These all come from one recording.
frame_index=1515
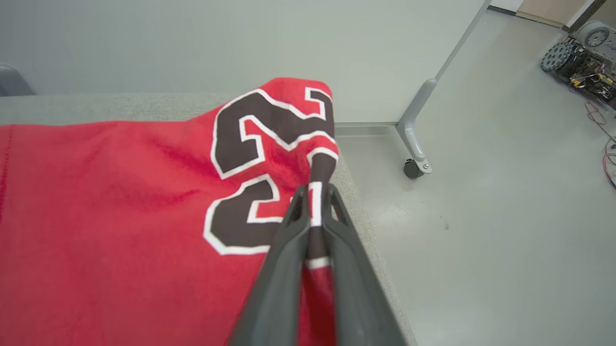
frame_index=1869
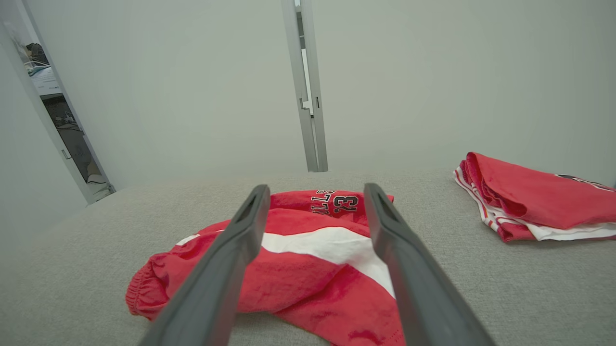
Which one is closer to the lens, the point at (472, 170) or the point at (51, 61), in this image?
The point at (472, 170) is closer.
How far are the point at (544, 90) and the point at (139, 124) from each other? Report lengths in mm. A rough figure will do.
1385 mm or so.
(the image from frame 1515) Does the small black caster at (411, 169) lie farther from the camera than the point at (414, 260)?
yes
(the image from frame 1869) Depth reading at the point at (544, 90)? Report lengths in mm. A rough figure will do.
I'd say 633 mm.
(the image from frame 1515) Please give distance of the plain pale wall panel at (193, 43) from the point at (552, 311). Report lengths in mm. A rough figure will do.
My estimate is 1022 mm.
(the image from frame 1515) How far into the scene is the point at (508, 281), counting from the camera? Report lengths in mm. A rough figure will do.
The camera is 595 mm from the point at (508, 281).
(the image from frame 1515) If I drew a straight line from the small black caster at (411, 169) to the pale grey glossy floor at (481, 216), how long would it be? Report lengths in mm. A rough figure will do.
Looks like 254 mm.
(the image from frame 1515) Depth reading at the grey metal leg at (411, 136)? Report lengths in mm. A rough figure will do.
736 mm.
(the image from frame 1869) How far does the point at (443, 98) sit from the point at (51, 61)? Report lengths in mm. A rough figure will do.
Approximately 1481 mm.
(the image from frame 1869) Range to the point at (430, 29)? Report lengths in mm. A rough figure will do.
I'd estimate 632 mm.
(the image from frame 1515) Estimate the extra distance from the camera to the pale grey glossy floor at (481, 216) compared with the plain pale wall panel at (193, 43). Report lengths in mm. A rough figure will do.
Roughly 250 mm.
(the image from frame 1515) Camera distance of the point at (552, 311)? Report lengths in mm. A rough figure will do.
About 545 mm.
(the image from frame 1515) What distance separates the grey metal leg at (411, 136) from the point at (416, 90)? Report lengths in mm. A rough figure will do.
roughly 138 mm
